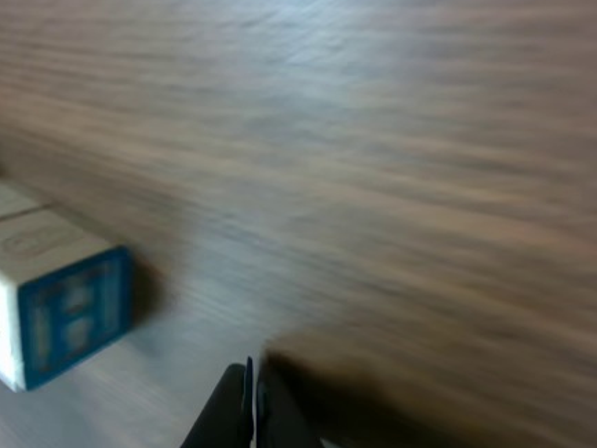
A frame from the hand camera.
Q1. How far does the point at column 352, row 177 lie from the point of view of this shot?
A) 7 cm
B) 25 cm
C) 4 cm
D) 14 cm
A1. A

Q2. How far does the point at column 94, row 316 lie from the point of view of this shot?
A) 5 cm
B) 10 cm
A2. B

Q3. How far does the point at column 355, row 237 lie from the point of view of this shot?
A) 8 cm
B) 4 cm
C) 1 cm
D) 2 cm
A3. A

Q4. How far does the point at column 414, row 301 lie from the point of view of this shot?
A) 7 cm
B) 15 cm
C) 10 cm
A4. A

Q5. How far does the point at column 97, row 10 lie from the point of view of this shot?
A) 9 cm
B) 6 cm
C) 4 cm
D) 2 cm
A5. A

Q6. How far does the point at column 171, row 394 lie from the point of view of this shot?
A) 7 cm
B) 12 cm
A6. B

